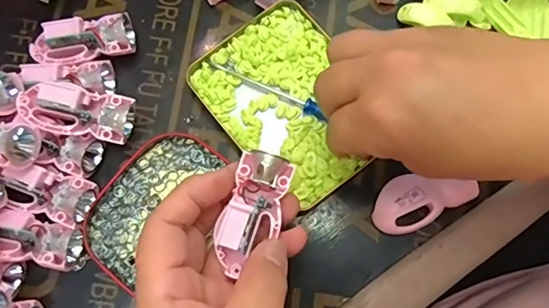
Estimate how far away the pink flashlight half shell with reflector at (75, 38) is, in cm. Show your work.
Endpoints: (28, 47), (134, 30)
True size ≈ 7.3 cm
Apparent size = √((134 - 28)² + (47 - 30)²) = 107 px
Focal length ≈ 470 px
Distance from the camera = focal length × true size / apparent size = 470 × 7.3 / 107 = 32.1 cm
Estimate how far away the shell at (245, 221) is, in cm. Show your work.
Endpoints: (275, 155), (228, 277)
True size ≈ 7.0 cm
Apparent size = √((275 - 228)² + (277 - 155)²) = 131 px
Distance from the camera = focal length × true size / apparent size = 470 × 7.0 / 131 = 25.1 cm
